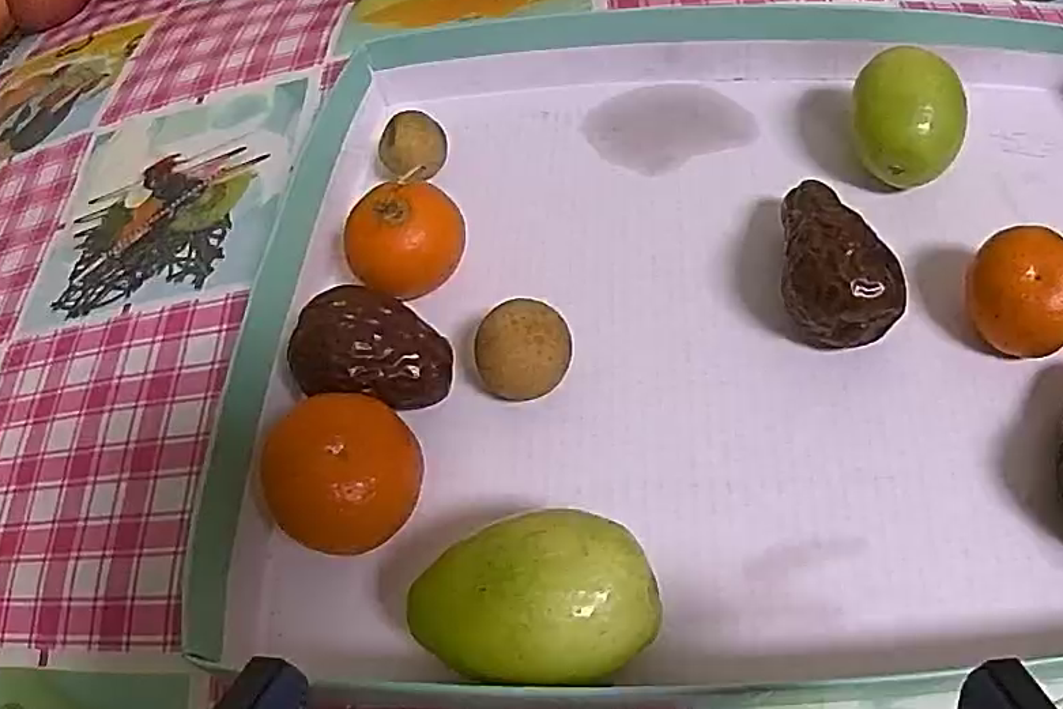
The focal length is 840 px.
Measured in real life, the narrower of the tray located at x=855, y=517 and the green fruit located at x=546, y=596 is the green fruit.
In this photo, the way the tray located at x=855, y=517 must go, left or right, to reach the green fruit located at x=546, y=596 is left.
